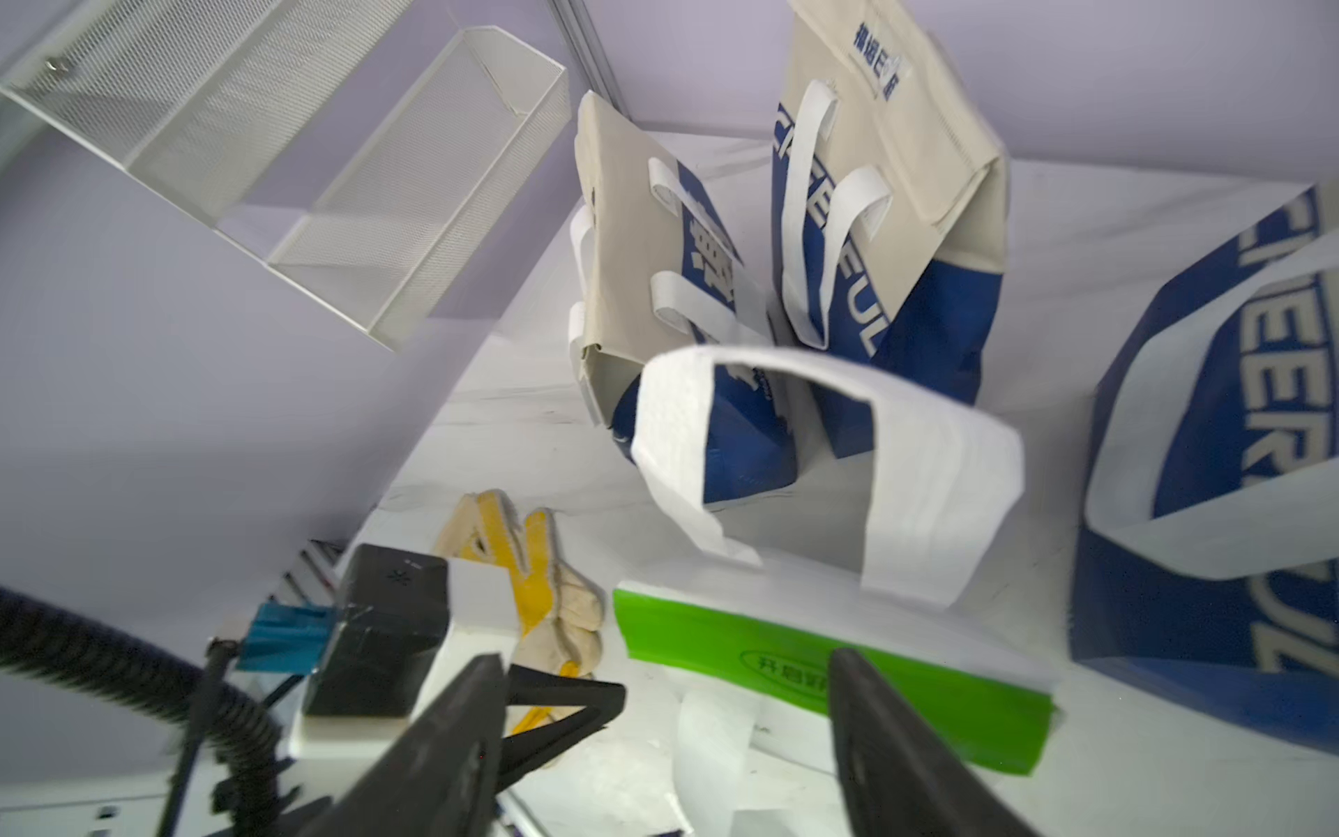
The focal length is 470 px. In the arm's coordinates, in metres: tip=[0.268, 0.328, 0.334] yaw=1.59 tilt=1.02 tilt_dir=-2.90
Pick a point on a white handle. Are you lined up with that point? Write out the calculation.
White handle: at (1197, 533)
Where the gripper would land if lowered vertically: (805, 692)
Gap right in the image ≈ 0.170 m
Gap up in the image ≈ 0.049 m
Image right, in the arm's axes = (cos(yaw), sin(yaw)) = (cos(1.59), sin(1.59)) = (-0.019, 1.000)
Image up, in the arm's axes = (-sin(yaw), cos(yaw)) = (-1.000, -0.019)
Move = gap right × image right + gap up × image up = 0.170 × (-0.019, 1.000) + 0.049 × (-1.000, -0.019) = (-0.052, 0.169) m
Goal = tip + move = (0.268, 0.328) + (-0.052, 0.169) = (0.216, 0.497) m
Distance to move = √((-0.052)² + 0.169²) = 0.177 m
Lined up (within 0.02 m)? 0.177 ≥ 0.02, so no
